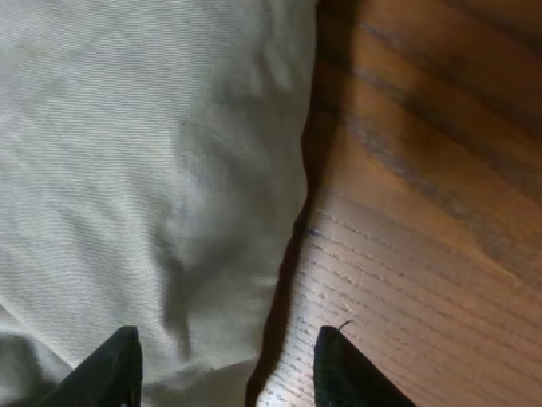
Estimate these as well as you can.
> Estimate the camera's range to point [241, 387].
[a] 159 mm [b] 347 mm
a
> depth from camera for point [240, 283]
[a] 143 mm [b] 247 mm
a
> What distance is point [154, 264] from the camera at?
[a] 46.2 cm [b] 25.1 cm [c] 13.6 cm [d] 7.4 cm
c
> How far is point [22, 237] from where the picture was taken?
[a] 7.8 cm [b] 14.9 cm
b
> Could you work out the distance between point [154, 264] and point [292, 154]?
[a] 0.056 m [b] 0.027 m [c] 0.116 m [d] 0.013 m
a
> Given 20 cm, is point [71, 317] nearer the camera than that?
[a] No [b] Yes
b
